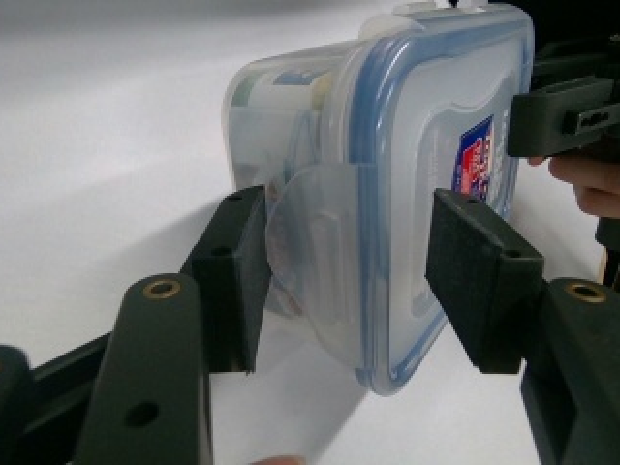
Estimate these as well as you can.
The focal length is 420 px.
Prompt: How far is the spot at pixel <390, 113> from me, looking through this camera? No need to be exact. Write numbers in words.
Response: Nine centimetres.

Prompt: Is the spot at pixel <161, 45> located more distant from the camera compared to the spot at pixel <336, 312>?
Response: Yes.

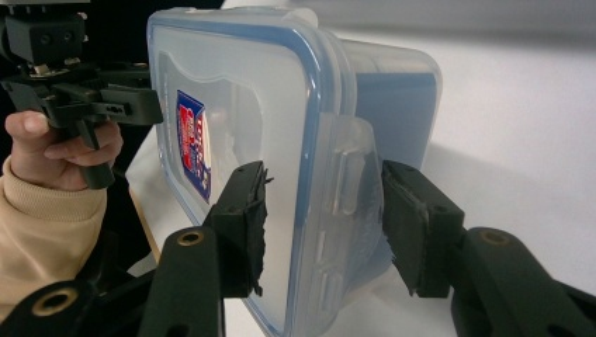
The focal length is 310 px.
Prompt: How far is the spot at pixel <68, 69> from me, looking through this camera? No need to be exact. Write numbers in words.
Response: Twenty-five centimetres.

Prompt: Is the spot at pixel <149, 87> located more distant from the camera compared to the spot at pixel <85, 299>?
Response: Yes.

